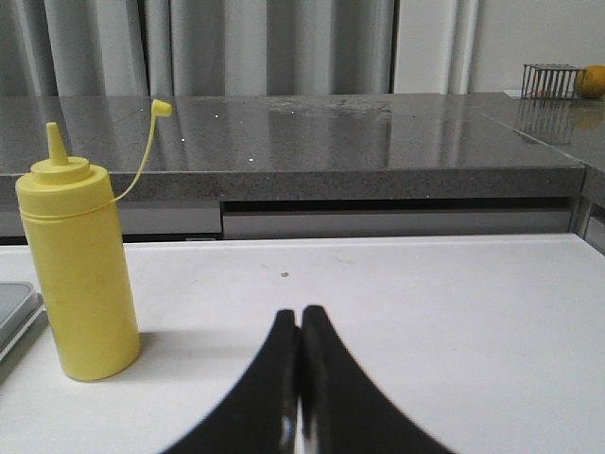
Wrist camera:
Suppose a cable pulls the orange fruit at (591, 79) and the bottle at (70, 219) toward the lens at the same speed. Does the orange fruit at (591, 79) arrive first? no
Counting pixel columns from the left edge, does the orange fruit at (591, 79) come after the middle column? yes
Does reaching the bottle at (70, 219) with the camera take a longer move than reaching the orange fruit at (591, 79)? no
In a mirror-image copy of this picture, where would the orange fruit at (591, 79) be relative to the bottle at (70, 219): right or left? left
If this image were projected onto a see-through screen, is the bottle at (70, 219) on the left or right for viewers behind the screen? right
